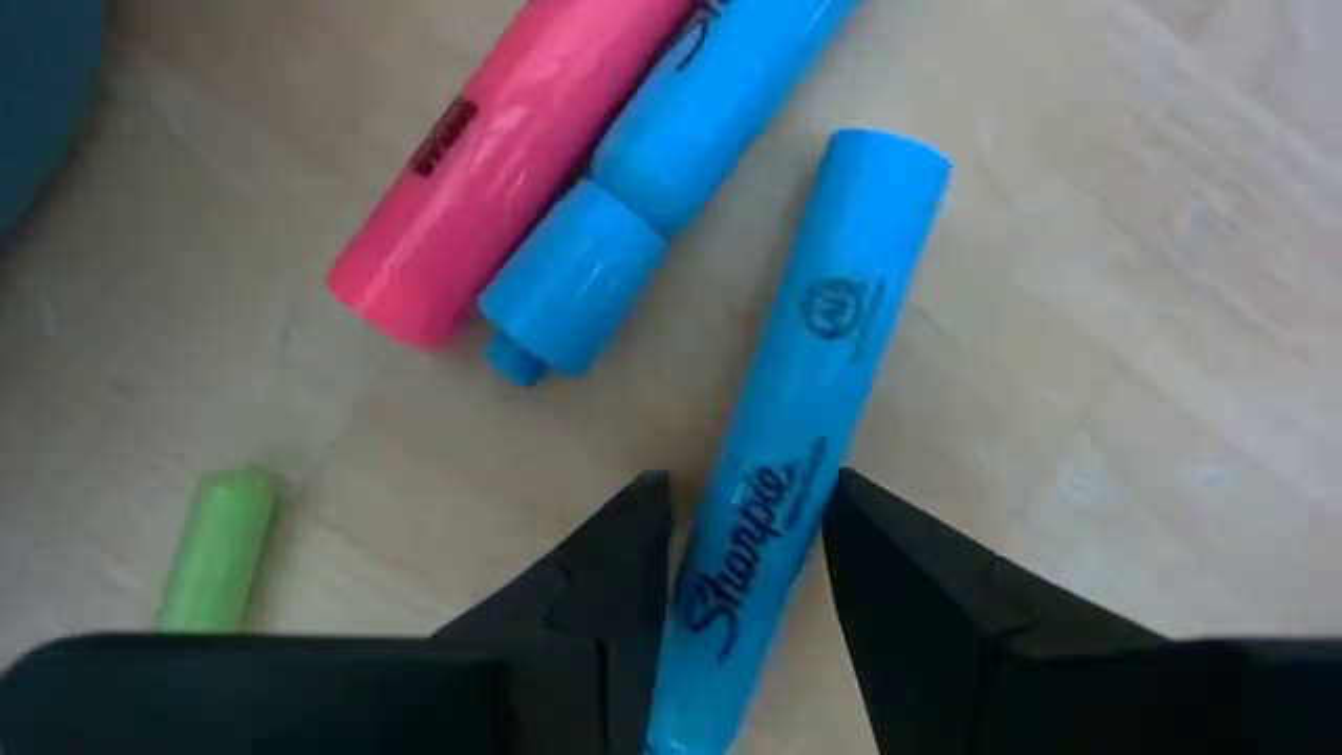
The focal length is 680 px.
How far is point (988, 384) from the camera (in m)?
0.112
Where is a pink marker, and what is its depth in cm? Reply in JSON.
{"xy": [514, 156], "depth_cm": 9.1}
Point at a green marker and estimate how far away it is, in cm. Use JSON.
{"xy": [217, 550], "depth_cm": 10.2}
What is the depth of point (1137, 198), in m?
0.110
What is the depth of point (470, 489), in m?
0.109
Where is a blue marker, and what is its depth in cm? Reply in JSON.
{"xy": [808, 399], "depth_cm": 9.2}
